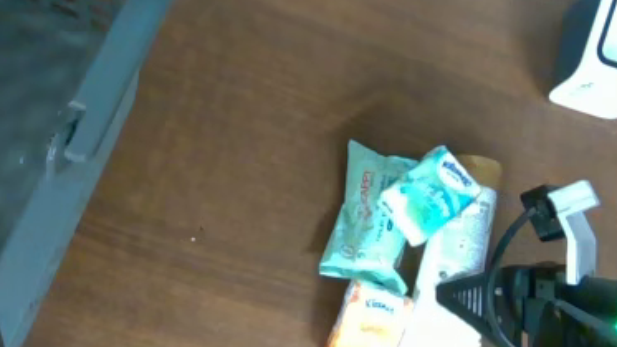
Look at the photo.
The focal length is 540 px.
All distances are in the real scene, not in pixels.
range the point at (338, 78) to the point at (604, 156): 30.2cm
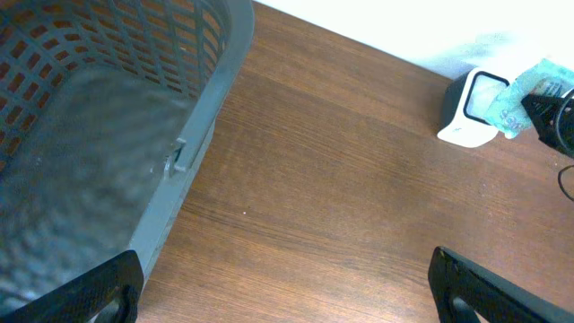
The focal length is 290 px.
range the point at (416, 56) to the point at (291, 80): 26.0cm
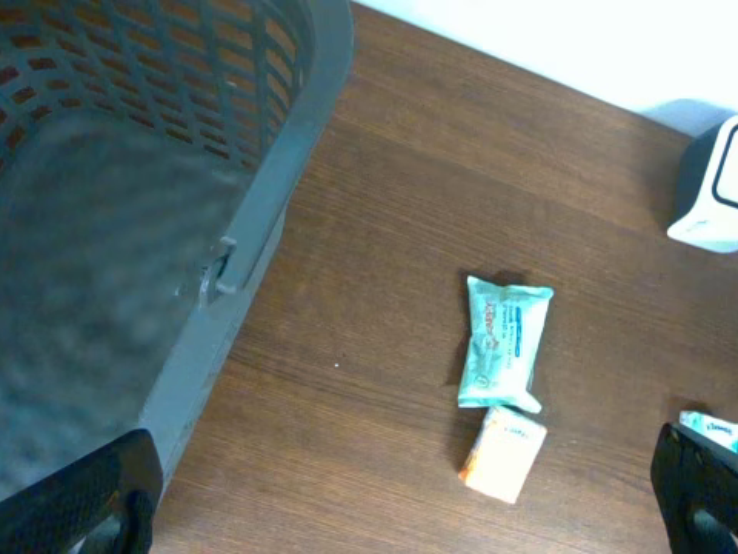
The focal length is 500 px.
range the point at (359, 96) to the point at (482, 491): 41.8cm
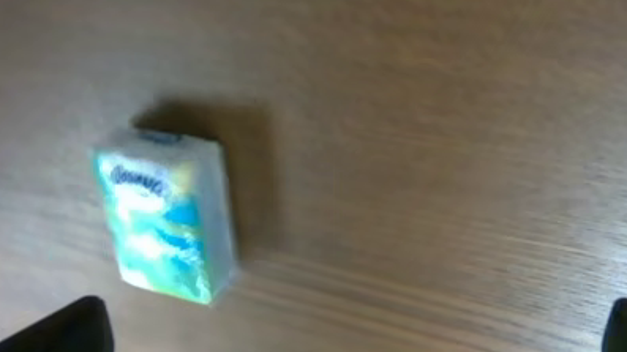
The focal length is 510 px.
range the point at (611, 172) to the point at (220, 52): 15.7cm
